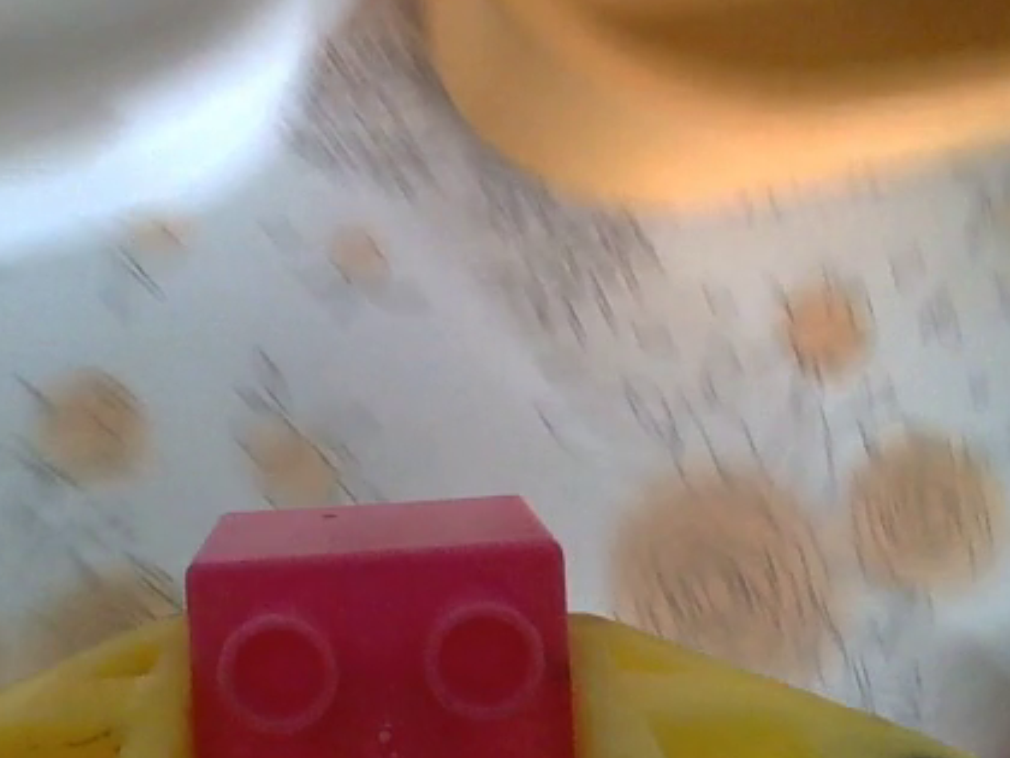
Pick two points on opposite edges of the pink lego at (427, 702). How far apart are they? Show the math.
True size ~ 3.1 cm
Opposite edges: (193, 713), (571, 696)
Apparent size = sqrt((571 - 193)**2 + (713 - 696)**2) = 378 px
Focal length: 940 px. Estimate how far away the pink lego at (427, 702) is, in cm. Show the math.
Distance = focal length * true size / apparent size = 940 * 3.1 / 378 = 7.7 cm
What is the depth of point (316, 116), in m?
0.184
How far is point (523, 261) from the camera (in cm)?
17.9
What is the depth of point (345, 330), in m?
0.174
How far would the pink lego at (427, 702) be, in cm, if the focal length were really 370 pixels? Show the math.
Distance = focal length * true size / apparent size = 370 * 3.1 / 378 = 3.0 cm
